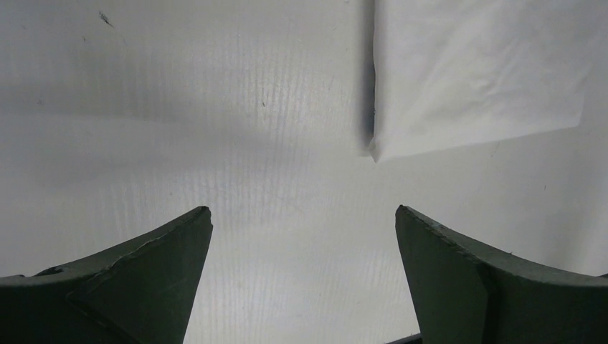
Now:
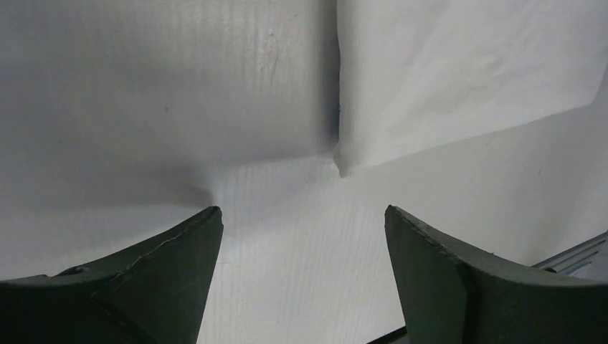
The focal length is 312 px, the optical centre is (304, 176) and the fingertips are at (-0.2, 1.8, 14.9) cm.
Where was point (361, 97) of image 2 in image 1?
[389, 104]
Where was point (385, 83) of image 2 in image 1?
[405, 94]
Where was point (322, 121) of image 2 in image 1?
[360, 124]
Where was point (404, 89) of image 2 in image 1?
[420, 99]
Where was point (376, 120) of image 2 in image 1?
[400, 121]
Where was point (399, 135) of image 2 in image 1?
[417, 134]
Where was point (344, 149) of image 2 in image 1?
[378, 140]
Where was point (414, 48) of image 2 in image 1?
[426, 71]
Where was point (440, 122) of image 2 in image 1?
[448, 127]
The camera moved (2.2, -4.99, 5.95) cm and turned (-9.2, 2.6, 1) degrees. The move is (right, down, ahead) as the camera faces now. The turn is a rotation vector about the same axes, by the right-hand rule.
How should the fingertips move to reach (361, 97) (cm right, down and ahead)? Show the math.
Same point in image 1: (389, 104)
Lens distortion: small
Without the rotation = (389, 104) rotated by (9.2, -2.6, -1) degrees = (376, 48)
Disparity in y = 48 − 97 = -49 px
Pixels from centre = 48 − 176 = -128 px
Depth = (focal length × move down − pixels from centre × move ahead) ÷ disparity = (312 × (-4.99) − (-128) × 5.95) ÷ (-49) = (-1556.88 − (-761.6)) ÷ (-49) = -795.28 ÷ (-49) = 16.2 cm
Right of the camera = (x − centre x) × depth ÷ focal length = (361 − 304) × 16.2 ÷ 312 = 3.0 cm
Down from the camera = (y − centre y) × depth ÷ focal length = (97 − 176) × 16.2 ÷ 312 = -4.1 cm
From the fingertips = (right, down, depth) − fingertips = (3.0, -4.1, 16.2) − (-0.2, 1.8, 14.9) = (3.2, -5.9, 1.3) cm
If I closed now, would that point be between the fingertips? no
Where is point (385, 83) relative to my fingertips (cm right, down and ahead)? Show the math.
Same point in image 1: (405, 94)
Lens distortion: small
Without the rotation = (405, 94) rotated by (9.2, -2.6, -1) degrees = (393, 37)
Disparity in y = 37 − 83 = -46 px
Pixels from centre = 37 − 176 = -139 px
Depth = (focal length × move down − pixels from centre × move ahead) ÷ disparity = (312 × (-4.99) − (-139) × 5.95) ÷ (-46) = (-1556.88 − (-827.05)) ÷ (-46) = -729.83 ÷ (-46) = 15.9 cm
Right of the camera = (x − centre x) × depth ÷ focal length = (385 − 304) × 15.9 ÷ 312 = 4.1 cm
Down from the camera = (y − centre y) × depth ÷ focal length = (83 − 176) × 15.9 ÷ 312 = -4.7 cm
From the fingertips = (right, down, depth) − fingertips = (4.1, -4.7, 15.9) − (-0.2, 1.8, 14.9) = (4.3, -6.5, 1.0) cm
If I closed now, would that point be between the fingertips? no
